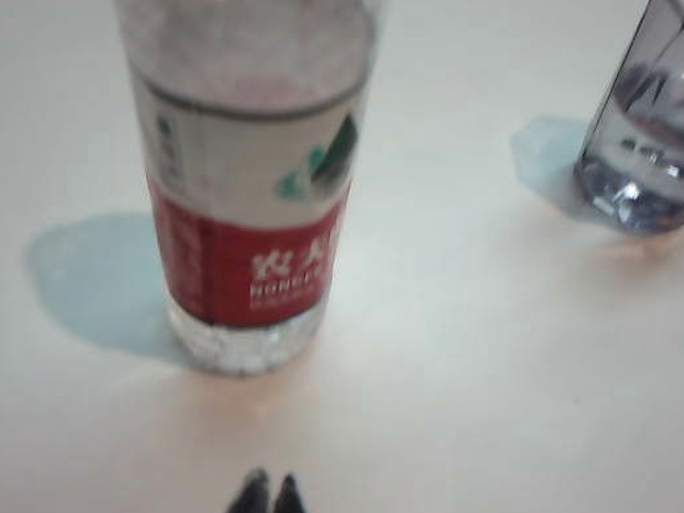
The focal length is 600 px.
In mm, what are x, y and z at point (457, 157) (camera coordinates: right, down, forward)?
(63, -55, 330)

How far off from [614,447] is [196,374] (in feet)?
0.551

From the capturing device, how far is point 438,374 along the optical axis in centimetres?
24.8

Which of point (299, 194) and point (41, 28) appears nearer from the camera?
point (299, 194)

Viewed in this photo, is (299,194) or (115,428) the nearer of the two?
(299,194)

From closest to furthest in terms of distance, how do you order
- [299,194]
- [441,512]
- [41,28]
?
[299,194], [441,512], [41,28]

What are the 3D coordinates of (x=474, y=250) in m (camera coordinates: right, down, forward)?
(0.064, -0.003, 0.291)

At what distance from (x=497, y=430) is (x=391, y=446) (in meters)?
0.044

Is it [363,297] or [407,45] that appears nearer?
[363,297]

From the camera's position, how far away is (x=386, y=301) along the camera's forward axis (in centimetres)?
26.7

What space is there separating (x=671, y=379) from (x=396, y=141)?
17.6 centimetres

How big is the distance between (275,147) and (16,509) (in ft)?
0.502

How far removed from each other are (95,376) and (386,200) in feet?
0.519

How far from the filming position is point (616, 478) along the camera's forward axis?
23.2 cm

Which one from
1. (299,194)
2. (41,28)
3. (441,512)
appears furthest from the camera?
(41,28)

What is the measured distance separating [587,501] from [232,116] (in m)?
0.192

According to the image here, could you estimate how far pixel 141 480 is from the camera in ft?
0.680

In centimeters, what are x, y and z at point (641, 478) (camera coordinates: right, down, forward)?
(11.5, 8.6, 23.3)

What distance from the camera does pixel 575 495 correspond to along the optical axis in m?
0.226

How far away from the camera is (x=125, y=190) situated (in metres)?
0.285

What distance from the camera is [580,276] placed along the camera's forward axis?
0.290 metres

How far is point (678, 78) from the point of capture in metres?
0.257

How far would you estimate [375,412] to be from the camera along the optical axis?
0.769 feet
